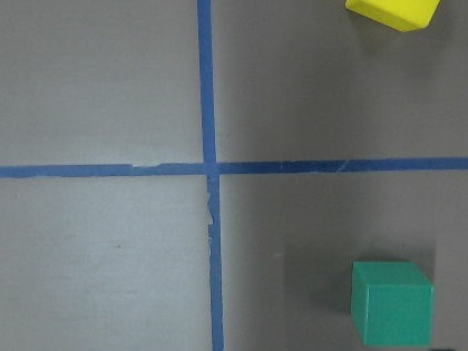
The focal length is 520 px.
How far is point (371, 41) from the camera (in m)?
0.39
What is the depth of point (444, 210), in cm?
41.4
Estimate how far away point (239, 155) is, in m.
0.41
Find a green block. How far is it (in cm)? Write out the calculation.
Pixel: (393, 295)
Edge pixels: (392, 262), (392, 345)
Size in pixels = 345 - 262 = 83 px
Actual size ≈ 6.4 cm
Distance from the camera = focal length × actual size / size in pixels = 520 × 6.4 / 83 = 40.1 cm
